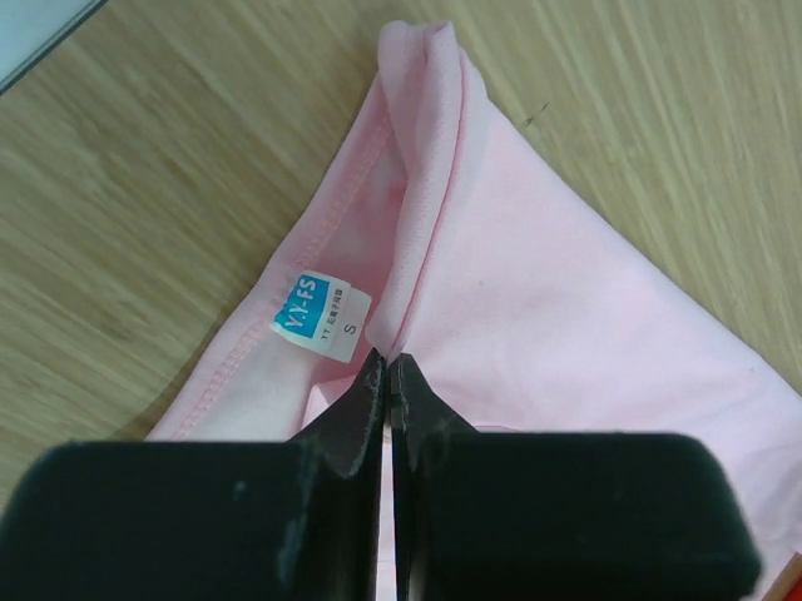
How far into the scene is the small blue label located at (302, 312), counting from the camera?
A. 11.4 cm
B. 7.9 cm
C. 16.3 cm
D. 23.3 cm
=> C. 16.3 cm
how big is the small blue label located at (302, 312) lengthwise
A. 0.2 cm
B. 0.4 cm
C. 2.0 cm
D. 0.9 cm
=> C. 2.0 cm
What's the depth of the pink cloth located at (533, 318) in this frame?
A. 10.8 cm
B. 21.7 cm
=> B. 21.7 cm
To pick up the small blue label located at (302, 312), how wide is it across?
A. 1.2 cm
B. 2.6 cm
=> A. 1.2 cm
